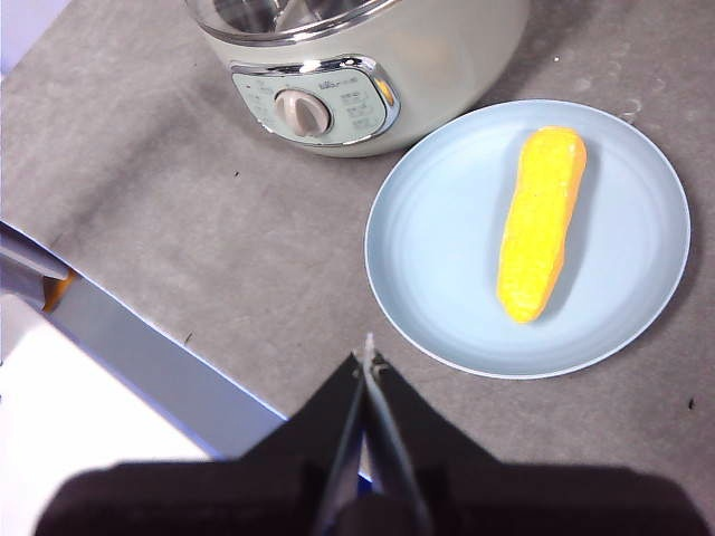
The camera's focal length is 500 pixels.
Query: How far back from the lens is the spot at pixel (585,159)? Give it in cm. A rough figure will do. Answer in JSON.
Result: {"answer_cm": 33}
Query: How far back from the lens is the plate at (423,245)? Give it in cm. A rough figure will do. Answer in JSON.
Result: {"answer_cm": 37}
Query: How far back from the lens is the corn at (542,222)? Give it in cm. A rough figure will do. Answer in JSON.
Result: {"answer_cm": 31}
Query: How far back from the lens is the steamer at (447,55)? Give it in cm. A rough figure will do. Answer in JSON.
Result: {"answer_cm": 33}
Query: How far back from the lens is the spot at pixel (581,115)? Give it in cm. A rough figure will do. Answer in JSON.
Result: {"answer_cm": 35}
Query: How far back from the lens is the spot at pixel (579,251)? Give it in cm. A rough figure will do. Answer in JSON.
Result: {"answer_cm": 33}
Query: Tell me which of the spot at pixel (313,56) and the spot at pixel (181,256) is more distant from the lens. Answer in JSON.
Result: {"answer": "spot at pixel (181,256)"}
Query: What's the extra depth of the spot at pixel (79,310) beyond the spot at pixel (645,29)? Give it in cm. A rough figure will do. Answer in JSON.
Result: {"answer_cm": 108}
